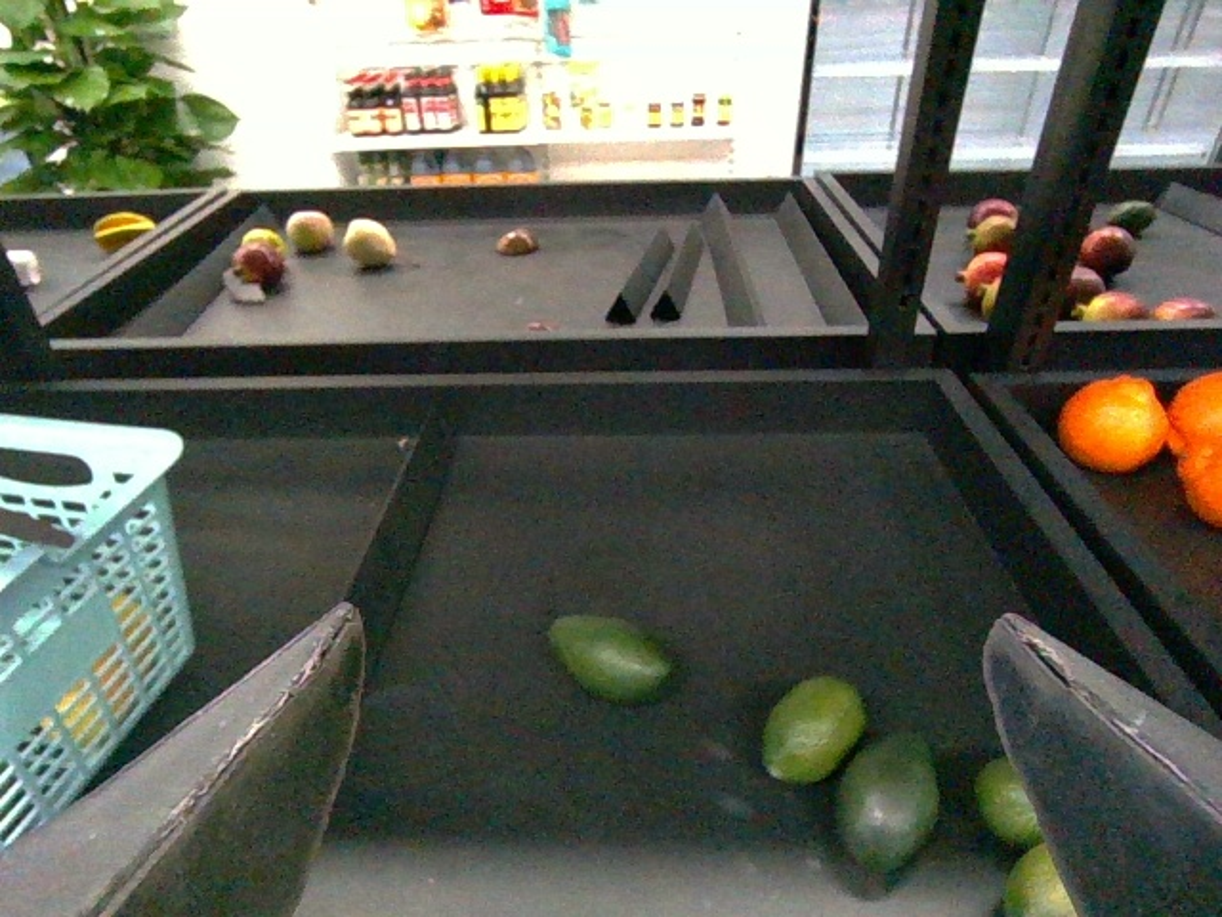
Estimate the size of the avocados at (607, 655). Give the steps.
True size ~ 9.3 cm
Edges: (562, 617), (654, 695)
Apparent size = sqrt((654 - 562)**2 + (695 - 617)**2) = 121 px
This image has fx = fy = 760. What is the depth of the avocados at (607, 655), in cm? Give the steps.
Depth = focal length * true size / apparent size = 760 * 9.3 / 121 = 58.4 cm
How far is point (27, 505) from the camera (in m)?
0.544
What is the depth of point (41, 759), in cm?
46.0
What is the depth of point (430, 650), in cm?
62.5
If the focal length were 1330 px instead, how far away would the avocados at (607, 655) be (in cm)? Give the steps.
Depth = focal length * true size / apparent size = 1330 * 9.3 / 121 = 102.2 cm
